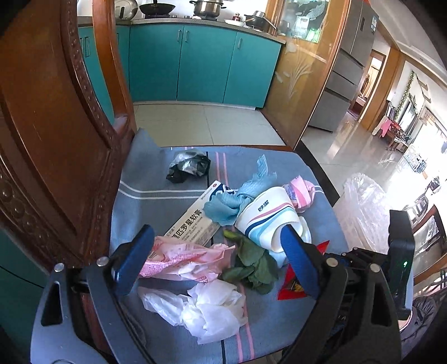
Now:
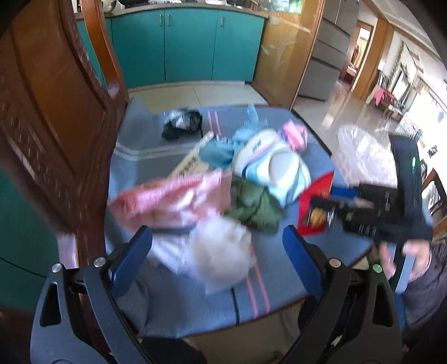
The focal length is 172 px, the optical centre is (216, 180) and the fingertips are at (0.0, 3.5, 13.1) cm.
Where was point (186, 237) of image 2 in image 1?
[184, 297]
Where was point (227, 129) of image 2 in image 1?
[234, 176]
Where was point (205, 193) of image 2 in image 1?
[207, 265]
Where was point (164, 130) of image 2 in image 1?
[169, 172]
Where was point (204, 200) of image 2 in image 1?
[205, 268]
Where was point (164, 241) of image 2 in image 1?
[164, 300]
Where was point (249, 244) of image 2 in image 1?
[242, 306]
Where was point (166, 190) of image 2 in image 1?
[169, 263]
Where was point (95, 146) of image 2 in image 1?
[98, 194]
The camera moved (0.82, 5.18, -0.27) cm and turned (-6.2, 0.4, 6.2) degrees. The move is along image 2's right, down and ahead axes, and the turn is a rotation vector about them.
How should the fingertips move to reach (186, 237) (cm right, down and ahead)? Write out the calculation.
In image 1: (184, 297)
Lens distortion: too large to triangulate
Depth ≈ 16.0 cm
Right of the camera ≈ -3.0 cm
Down from the camera ≈ 5.6 cm
From the fingertips = (right, down, depth) - fingertips = (-3.0, 5.6, 16.0) - (0.0, 3.5, 13.1) = (-3.0, 2.1, 2.9) cm
Would the fingertips close on that exact spot? no
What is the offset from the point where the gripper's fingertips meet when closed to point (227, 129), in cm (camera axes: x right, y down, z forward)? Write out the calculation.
In image 1: (234, 176)
Lens distortion: too large to triangulate
Depth ≈ 32.6 cm
Right of the camera ≈ 2.2 cm
Down from the camera ≈ -9.9 cm
From the fingertips = (right, down, depth) - fingertips = (2.2, -9.9, 32.6) - (0.0, 3.5, 13.1) = (2.2, -13.4, 19.5) cm
Would the fingertips close on that exact spot? no
